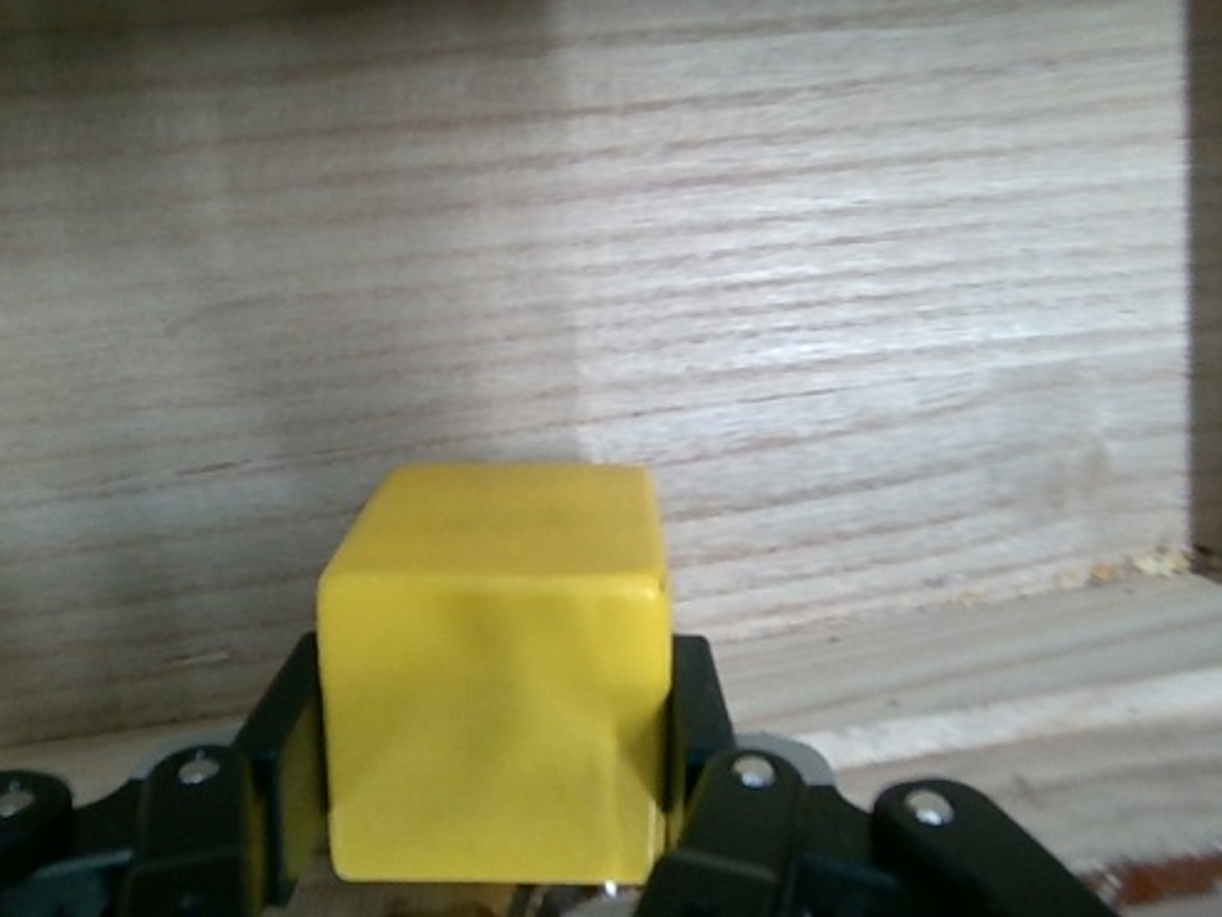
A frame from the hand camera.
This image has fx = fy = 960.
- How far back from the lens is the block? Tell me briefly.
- The block lies at roughly 0.136 metres from the camera.
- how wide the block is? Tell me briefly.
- Measured across, the block comes to 0.050 metres.
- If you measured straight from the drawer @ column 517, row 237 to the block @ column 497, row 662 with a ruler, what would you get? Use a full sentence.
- Measured in 3D, the distance from the drawer to the block is 0.089 metres.
